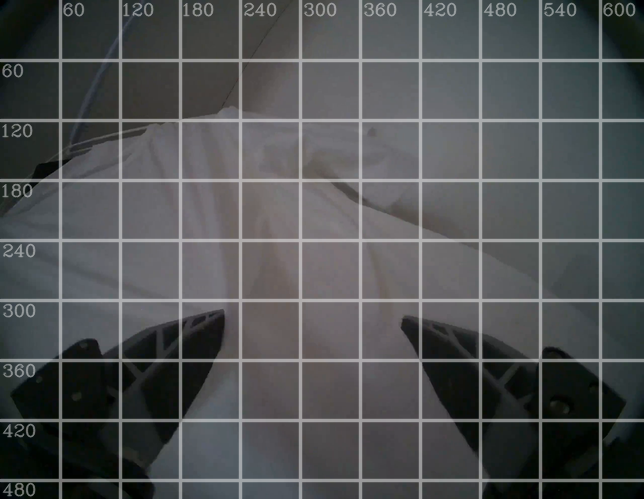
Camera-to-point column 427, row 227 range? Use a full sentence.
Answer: The camera depth at point column 427, row 227 is 363 mm.
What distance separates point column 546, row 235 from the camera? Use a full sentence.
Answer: Point column 546, row 235 lies at roughly 297 mm from the camera.
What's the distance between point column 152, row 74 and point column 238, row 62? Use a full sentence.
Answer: The vector from point column 152, row 74 to point column 238, row 62 has a length of 193 mm.
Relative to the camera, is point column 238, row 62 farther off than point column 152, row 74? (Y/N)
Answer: Y
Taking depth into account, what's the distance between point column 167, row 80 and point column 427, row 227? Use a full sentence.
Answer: Point column 427, row 227 lies at a distance from point column 167, row 80 of about 565 mm.
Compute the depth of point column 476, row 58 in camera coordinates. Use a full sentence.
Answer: The range from the camera to point column 476, row 58 is 325 mm.
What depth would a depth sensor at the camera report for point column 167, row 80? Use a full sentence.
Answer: Seen from the camera, point column 167, row 80 lies at a depth of 420 mm.
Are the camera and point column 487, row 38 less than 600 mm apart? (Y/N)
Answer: Y
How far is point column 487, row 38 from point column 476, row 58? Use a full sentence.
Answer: The Euclidean distance from point column 487, row 38 to point column 476, row 58 measures 51 mm.
